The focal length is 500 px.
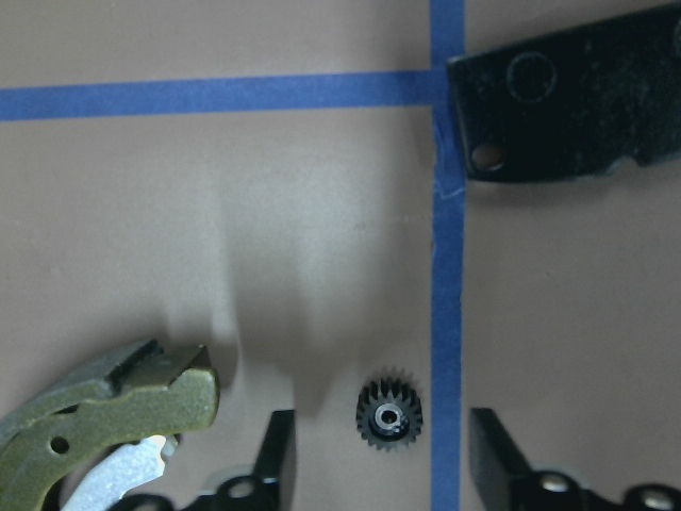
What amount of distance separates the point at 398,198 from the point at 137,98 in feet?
0.278

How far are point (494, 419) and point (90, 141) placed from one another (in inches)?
5.80

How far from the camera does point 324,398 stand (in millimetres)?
173

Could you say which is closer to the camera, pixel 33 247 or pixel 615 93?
pixel 615 93

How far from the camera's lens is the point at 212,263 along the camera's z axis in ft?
0.529

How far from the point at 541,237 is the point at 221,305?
0.104m

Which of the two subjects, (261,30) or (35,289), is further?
(35,289)

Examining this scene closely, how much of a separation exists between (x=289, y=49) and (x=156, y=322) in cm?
9.8

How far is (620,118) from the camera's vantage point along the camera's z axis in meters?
0.138

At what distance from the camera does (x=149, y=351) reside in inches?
6.61

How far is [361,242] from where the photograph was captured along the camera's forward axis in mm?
159

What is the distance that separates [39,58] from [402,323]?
0.137 metres

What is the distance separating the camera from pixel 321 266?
6.32 inches

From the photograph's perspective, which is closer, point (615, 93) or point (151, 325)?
point (615, 93)

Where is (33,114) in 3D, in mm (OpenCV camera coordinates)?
(-97, -44, 153)

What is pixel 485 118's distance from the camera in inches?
5.52

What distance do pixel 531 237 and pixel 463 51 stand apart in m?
0.059

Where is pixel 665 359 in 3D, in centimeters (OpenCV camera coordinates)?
(10.4, 3.3, 16.3)

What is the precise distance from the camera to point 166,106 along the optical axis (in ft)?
0.494

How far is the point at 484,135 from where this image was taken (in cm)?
14.1

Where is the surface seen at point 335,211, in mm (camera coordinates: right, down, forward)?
(-4, -15, 157)
